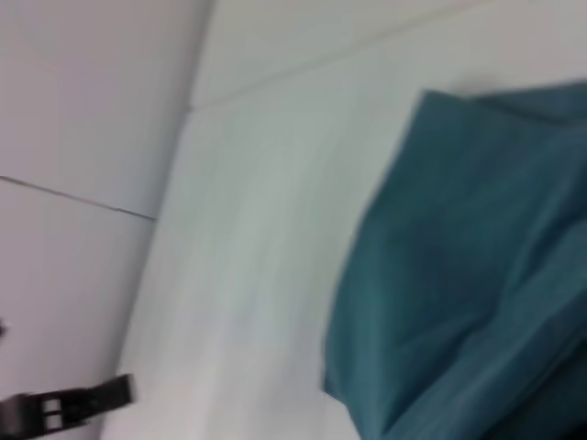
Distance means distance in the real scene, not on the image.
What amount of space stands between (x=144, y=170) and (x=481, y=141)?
621 millimetres

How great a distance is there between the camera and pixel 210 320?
59.3 cm

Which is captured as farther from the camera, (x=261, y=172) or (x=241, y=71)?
(x=241, y=71)

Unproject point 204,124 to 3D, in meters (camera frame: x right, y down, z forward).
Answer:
(-0.123, -0.130, 0.732)

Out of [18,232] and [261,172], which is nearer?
[261,172]

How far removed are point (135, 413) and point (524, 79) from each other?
569 mm

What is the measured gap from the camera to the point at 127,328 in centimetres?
78.8

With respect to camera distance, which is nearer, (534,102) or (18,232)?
(534,102)

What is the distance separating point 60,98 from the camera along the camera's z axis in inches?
30.97

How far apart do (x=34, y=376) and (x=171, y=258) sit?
28.6 cm

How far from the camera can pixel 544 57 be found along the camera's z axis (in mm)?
351

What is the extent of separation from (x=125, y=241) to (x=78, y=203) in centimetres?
9.0

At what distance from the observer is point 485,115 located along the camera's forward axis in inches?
14.44

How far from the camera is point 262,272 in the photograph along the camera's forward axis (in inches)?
21.15

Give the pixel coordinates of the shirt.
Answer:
[459,258]

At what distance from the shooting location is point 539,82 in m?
0.348

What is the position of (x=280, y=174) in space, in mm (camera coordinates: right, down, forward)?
(-19, -49, 557)

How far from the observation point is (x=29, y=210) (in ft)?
2.544
